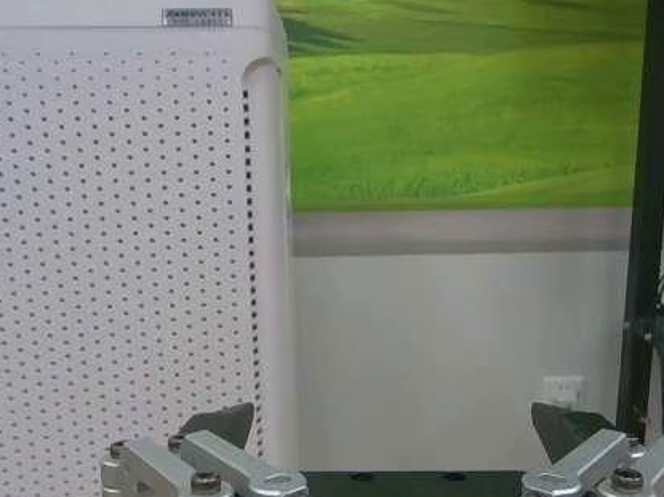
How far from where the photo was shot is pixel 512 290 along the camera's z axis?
1204mm

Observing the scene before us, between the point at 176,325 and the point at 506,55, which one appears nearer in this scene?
the point at 176,325

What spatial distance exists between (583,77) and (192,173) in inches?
31.71

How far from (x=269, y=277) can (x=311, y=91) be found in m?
0.56

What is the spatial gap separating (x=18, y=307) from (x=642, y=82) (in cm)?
98.2

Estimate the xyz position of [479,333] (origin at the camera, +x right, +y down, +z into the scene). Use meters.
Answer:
(0.290, 0.167, 1.220)

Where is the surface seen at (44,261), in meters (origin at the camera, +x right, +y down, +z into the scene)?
(-0.301, 0.014, 0.674)

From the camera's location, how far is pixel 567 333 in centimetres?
121.6

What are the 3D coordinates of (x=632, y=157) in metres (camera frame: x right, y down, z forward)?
(0.565, -0.171, 1.159)

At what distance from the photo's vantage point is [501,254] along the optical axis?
1.19m

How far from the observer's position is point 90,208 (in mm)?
664

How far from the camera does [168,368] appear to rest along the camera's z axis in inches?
27.22

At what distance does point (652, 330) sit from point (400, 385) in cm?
47.5

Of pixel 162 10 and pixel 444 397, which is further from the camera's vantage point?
pixel 444 397

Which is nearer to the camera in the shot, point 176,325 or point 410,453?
point 176,325

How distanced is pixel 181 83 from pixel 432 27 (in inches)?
24.84

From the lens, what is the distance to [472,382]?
1.24 m

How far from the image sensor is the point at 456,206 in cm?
118.1

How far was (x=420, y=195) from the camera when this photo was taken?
1.18 meters

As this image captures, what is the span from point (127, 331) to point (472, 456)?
0.84 m

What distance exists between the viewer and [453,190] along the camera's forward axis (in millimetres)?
1176
